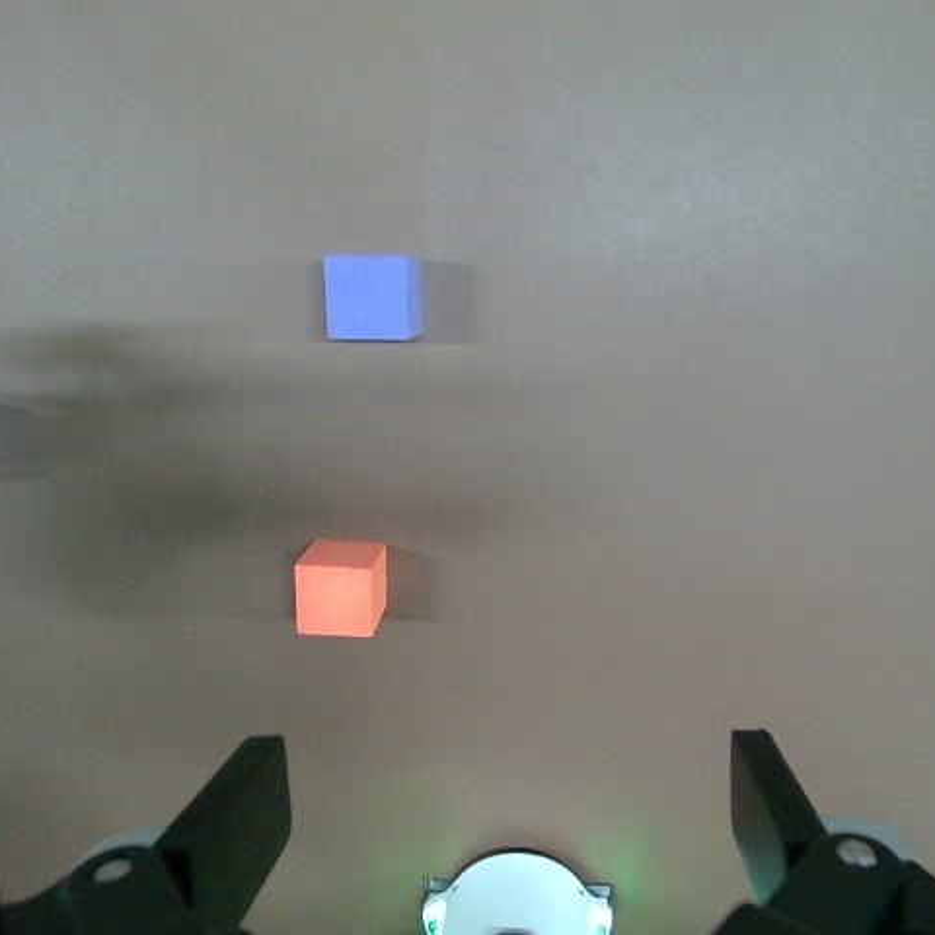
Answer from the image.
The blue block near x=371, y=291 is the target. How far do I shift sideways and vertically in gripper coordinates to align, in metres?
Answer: Left: 0.120 m, up: 0.143 m.
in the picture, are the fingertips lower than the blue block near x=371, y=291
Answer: Yes.
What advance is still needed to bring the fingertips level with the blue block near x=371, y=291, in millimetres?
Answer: About 393 mm.
